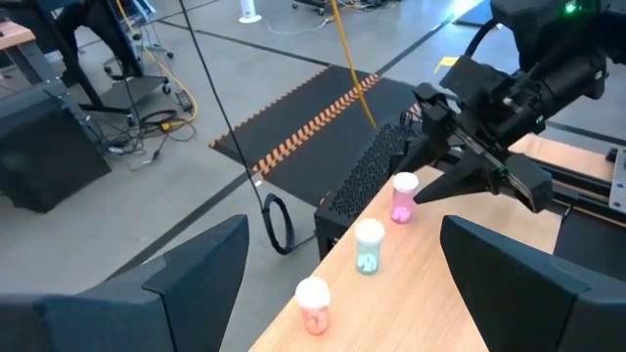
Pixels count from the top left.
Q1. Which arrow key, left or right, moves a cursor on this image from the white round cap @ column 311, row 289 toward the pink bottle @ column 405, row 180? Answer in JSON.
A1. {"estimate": "right"}

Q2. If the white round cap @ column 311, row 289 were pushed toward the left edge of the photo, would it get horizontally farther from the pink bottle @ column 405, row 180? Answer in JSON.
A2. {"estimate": "yes"}

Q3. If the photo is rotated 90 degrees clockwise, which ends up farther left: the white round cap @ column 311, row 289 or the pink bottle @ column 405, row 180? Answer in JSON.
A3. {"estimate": "the white round cap"}

